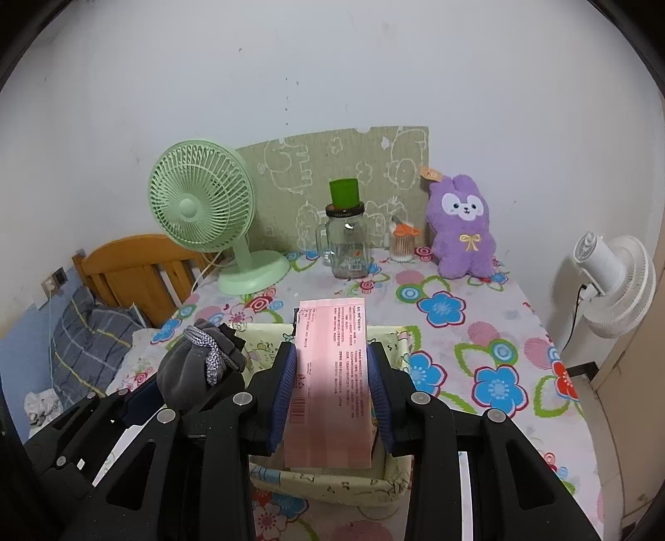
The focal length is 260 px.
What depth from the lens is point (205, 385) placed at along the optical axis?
4.36 inches

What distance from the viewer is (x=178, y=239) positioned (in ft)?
1.376

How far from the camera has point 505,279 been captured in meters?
0.423

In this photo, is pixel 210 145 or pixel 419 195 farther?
pixel 419 195

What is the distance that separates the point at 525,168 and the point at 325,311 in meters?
0.618

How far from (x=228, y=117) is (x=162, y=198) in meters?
0.268

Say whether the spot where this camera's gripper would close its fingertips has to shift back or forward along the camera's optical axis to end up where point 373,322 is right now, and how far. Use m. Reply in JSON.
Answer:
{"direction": "forward", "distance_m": 0.261}

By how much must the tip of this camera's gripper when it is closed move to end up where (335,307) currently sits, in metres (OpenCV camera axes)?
(0.002, -0.024, 0.014)

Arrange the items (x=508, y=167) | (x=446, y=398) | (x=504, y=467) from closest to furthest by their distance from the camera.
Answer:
(x=504, y=467) → (x=446, y=398) → (x=508, y=167)

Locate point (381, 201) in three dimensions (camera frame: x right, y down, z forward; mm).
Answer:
(115, -188, 548)

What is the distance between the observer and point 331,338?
130mm

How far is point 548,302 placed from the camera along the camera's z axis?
60.1cm

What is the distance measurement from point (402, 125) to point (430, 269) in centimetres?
31.1

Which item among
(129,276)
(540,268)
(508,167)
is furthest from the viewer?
(129,276)

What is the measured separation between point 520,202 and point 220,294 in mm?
740

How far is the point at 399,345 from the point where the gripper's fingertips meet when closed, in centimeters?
11.4

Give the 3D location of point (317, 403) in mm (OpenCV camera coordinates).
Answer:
(-6, 55, 112)

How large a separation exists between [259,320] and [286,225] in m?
0.279

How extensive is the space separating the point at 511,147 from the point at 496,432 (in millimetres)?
621

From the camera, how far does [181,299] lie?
0.775m

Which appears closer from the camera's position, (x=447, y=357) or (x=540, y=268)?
(x=447, y=357)

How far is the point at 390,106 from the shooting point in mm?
426

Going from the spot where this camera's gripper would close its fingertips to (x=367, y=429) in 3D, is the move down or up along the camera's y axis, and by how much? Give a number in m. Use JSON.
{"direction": "down", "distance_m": 0.030}

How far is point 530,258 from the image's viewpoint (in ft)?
1.785

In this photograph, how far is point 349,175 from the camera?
1.728ft

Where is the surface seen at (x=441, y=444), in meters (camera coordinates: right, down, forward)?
(0.030, 0.043, 0.055)
